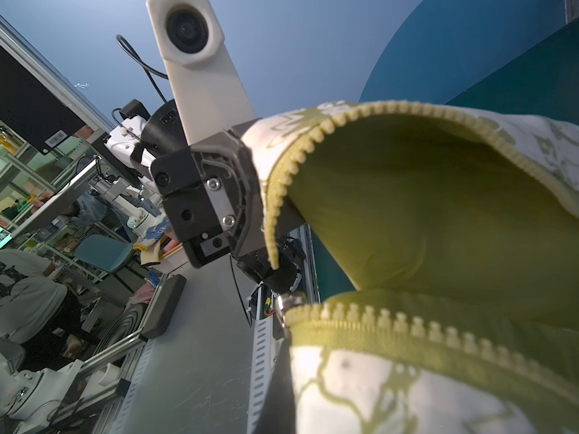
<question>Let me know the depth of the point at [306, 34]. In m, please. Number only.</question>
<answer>0.550</answer>
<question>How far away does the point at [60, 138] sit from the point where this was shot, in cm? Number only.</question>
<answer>73.5</answer>
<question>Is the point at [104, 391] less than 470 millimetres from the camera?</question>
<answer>No</answer>
